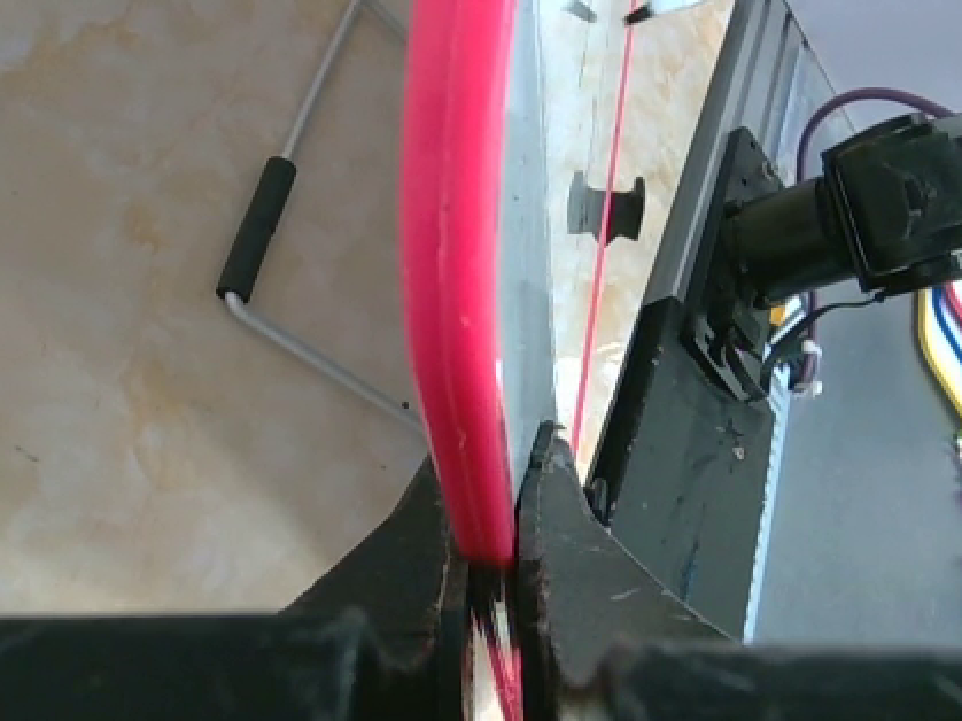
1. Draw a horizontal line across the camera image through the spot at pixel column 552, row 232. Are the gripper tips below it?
yes
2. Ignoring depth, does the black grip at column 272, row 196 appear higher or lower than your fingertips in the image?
higher
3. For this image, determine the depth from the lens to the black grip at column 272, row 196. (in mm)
about 293 mm
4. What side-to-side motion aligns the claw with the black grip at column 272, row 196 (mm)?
left by 73 mm
